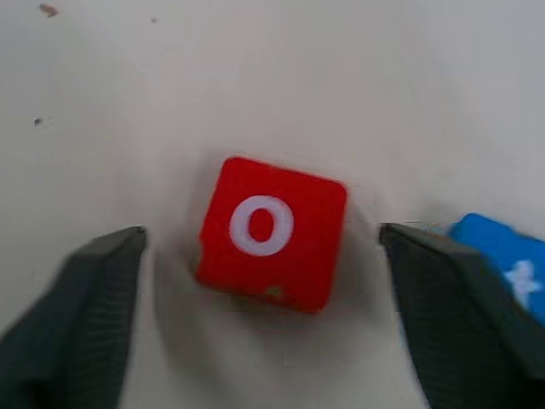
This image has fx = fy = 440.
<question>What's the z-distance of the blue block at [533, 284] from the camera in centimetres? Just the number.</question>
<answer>10</answer>
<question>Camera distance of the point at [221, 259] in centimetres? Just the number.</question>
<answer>10</answer>
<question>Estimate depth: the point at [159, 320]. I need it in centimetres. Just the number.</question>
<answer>10</answer>
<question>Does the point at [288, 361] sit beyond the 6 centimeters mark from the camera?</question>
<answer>yes</answer>
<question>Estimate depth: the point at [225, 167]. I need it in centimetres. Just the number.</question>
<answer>10</answer>
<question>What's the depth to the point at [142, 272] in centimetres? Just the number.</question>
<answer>11</answer>
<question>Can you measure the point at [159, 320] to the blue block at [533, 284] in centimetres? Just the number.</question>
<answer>9</answer>
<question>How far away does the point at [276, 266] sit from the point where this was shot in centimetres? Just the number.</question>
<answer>10</answer>
